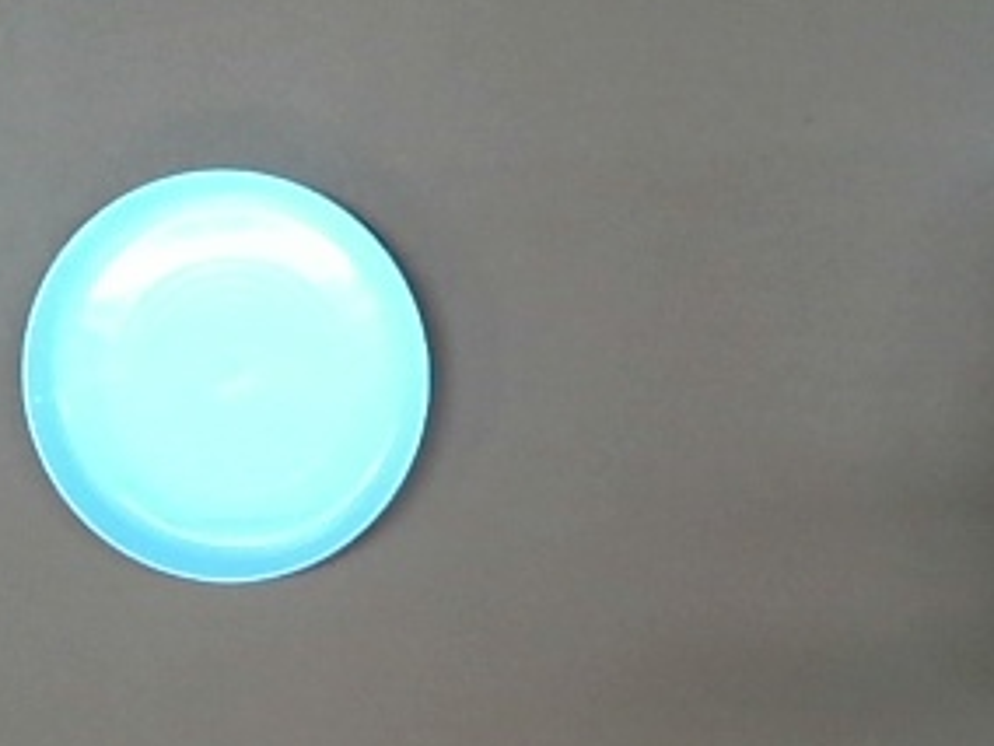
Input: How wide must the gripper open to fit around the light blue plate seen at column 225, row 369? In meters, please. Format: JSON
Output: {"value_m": 0.186}
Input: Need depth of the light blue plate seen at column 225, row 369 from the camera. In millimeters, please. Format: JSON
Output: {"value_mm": 623}
